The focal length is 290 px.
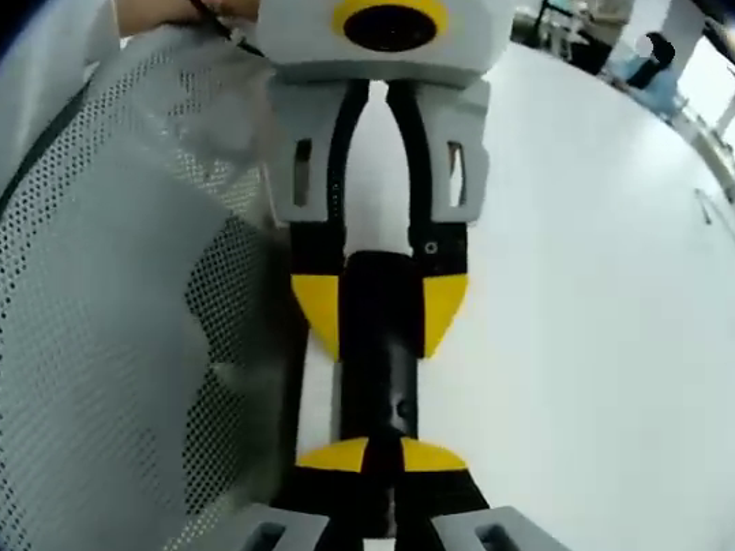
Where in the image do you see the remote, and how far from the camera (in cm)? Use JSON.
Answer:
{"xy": [378, 358], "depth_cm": 14.1}

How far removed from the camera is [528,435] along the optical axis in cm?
12.5

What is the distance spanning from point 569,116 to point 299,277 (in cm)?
41.6

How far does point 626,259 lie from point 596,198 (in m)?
0.07

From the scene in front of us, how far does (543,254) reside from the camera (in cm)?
17.9

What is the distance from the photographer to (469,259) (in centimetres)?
17.5

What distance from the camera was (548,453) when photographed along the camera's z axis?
11.9cm

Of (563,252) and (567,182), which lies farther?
(567,182)

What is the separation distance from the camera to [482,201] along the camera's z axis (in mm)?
114

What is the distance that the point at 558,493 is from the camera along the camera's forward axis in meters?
0.10

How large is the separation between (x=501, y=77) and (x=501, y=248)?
0.33 metres

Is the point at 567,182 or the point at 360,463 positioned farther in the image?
the point at 567,182

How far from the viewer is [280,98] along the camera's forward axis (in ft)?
0.32

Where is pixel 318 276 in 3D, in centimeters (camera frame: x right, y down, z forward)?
(-2.2, 0.0, 12.8)

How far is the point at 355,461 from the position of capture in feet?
0.27

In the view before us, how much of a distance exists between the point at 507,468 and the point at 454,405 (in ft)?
0.17

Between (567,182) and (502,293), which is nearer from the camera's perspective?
(502,293)

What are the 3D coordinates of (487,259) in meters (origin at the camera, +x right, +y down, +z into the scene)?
(0.077, -0.011, 0.176)
